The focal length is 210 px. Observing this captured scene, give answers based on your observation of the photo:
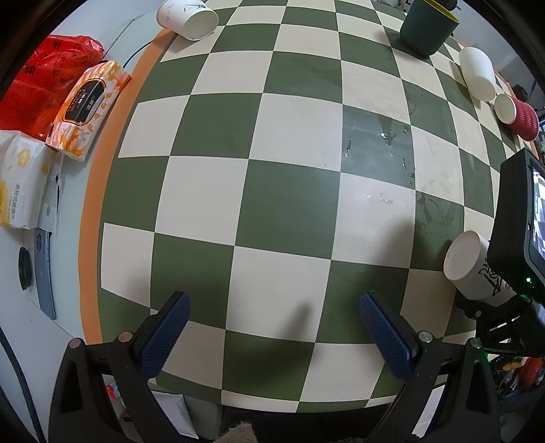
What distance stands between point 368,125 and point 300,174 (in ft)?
0.287

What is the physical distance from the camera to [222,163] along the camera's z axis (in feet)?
0.558

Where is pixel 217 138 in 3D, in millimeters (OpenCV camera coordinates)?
(-52, -82, 171)

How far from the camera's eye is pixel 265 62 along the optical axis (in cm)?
17.4

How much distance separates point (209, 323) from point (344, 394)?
0.155m

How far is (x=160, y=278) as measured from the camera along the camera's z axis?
167mm

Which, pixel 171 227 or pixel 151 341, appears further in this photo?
pixel 171 227

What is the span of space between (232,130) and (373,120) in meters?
0.137

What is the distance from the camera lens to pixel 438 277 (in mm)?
159

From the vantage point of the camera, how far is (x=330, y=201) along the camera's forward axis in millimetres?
166

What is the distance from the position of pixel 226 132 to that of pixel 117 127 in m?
0.152

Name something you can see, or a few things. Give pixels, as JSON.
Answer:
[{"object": "red ribbed cup", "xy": [520, 113]}, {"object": "red bag", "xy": [36, 79]}, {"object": "white cup", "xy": [476, 73]}, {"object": "dark green container", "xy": [427, 29]}]

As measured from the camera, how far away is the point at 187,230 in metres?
0.168

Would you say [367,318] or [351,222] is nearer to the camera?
[367,318]

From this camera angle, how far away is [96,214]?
6.79 inches

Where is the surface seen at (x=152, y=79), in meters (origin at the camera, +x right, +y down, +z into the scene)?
(-0.156, -0.191, 0.179)

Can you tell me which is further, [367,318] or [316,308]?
[316,308]

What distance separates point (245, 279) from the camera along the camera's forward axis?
0.542 ft
